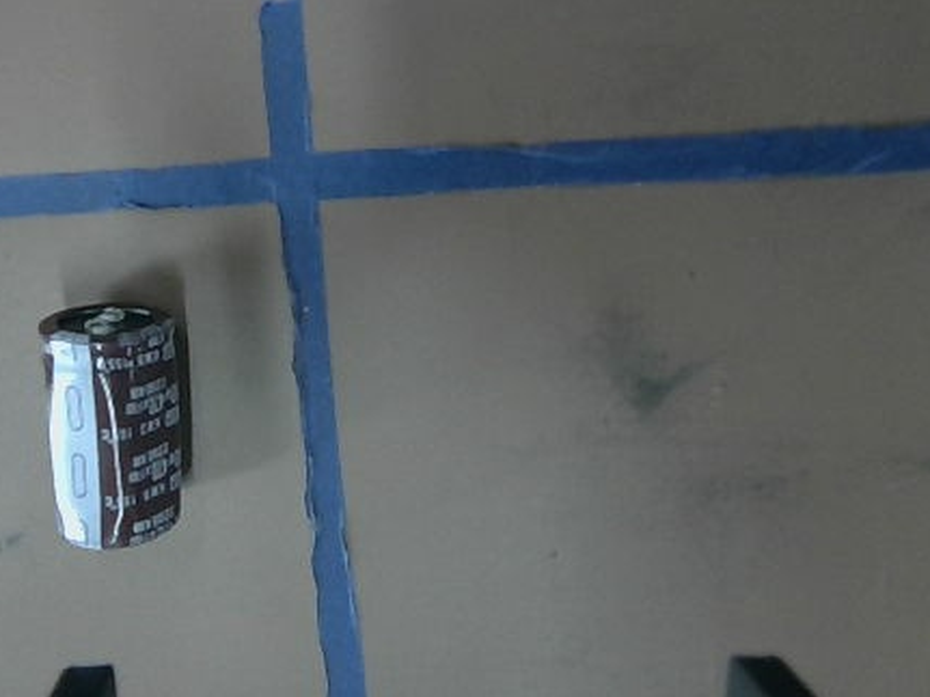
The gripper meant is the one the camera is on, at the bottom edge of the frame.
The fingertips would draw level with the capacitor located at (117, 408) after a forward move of 6 cm.
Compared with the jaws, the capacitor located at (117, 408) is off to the left.
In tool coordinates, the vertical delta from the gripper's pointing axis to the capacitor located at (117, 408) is 3 cm up.
